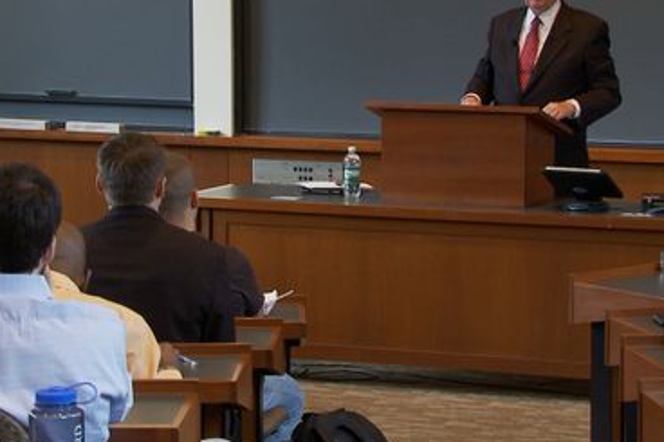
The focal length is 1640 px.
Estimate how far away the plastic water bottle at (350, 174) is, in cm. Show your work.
Opposite edges: (352, 145), (351, 202)
True size ≈ 25.5 cm
Apparent size = sqrt((352 - 351)^2 + (202 - 145)^2) = 57 px
Distance from the camera = focal length * true size / apparent size = 1640 * 25.5 / 57 = 733.7 cm
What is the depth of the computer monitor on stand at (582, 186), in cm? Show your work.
Opposite edges: (552, 188), (621, 191)
True size ≈ 28.2 cm
Apparent size = sqrt((621 - 552)^2 + (191 - 188)^2) = 69 px
Distance from the camera = focal length * true size / apparent size = 1640 * 28.2 / 69 = 670.3 cm
